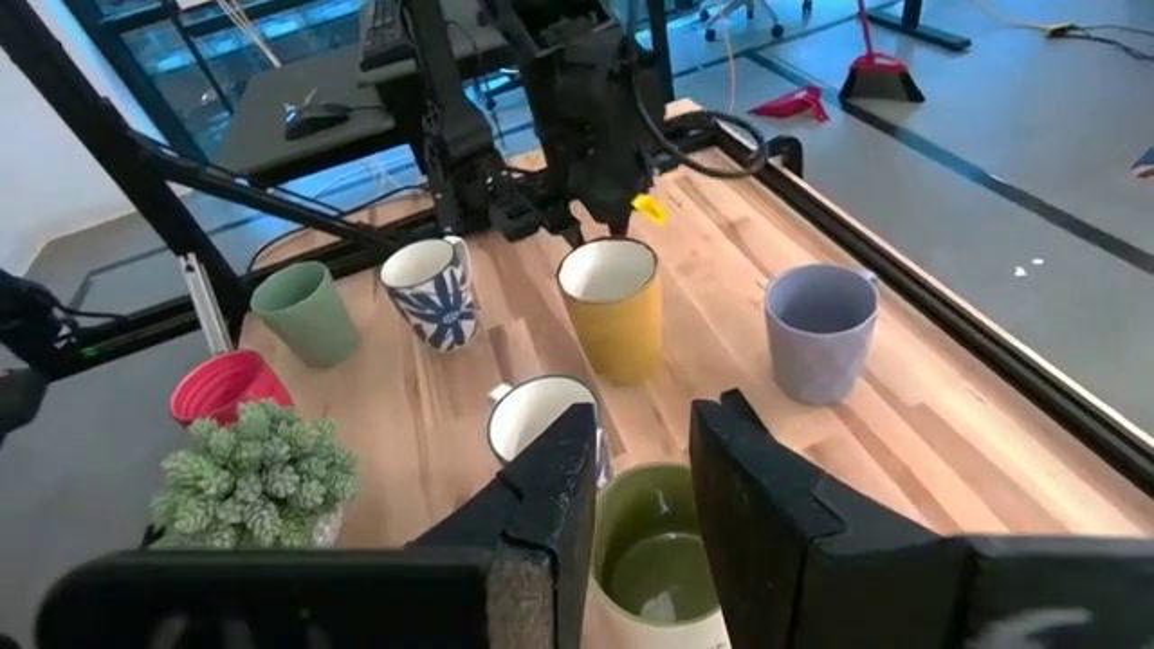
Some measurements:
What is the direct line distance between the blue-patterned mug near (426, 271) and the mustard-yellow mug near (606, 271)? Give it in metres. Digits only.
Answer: 0.209
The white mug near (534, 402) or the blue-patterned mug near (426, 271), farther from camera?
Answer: blue-patterned mug
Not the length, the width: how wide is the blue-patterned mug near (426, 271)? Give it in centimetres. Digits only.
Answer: 8.0
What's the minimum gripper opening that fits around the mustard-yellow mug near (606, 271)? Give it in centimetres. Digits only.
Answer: 8.4
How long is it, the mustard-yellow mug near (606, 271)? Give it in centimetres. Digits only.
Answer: 13.8
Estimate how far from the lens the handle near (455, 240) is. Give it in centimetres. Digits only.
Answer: 64.3
